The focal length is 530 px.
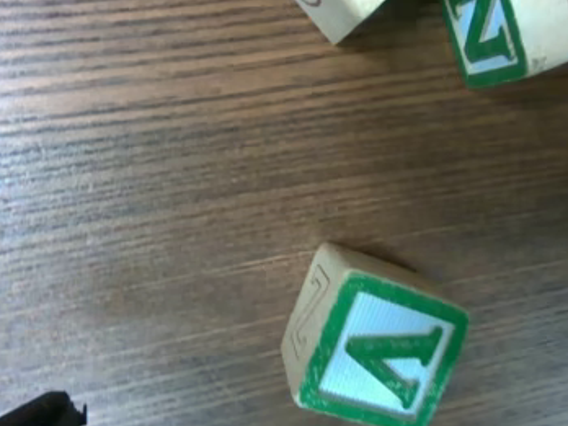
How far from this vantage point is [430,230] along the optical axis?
134 mm

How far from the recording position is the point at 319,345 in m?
0.105

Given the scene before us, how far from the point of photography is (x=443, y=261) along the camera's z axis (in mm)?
136

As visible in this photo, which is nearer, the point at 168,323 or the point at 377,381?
the point at 377,381

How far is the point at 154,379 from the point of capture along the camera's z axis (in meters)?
0.134

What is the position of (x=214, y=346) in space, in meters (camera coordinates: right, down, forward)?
(-0.017, 0.034, 0.134)

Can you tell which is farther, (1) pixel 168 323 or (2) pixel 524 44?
(1) pixel 168 323

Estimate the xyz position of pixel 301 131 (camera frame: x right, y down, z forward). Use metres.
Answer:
(0.004, -0.020, 0.128)

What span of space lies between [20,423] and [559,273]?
0.425 ft

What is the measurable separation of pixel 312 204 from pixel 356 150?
1.7cm

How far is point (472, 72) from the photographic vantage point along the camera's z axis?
0.123m

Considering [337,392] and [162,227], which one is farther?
[162,227]

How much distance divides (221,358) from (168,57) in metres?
0.073

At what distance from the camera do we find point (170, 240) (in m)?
0.129

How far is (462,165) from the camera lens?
0.133 meters

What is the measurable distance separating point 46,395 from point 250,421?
61 millimetres

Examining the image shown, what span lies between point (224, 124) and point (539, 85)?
0.081 m

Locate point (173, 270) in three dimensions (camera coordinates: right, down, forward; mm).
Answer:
(-26, 14, 130)

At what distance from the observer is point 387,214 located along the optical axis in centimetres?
13.3

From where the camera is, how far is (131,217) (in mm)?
128

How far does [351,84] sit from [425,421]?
0.260ft
